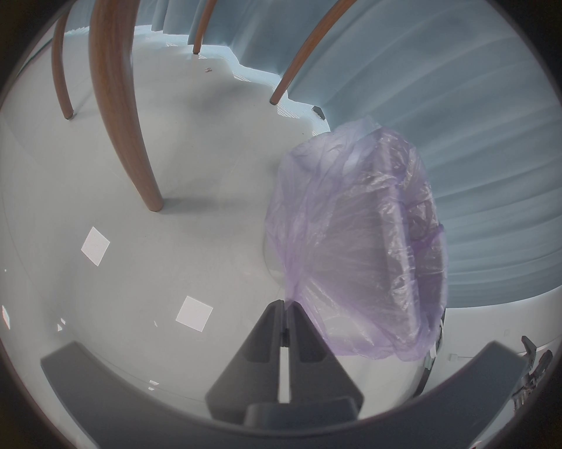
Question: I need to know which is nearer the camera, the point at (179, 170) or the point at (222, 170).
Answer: point at (179, 170)

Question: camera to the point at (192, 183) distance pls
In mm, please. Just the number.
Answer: 246

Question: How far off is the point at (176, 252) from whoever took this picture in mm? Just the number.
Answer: 215

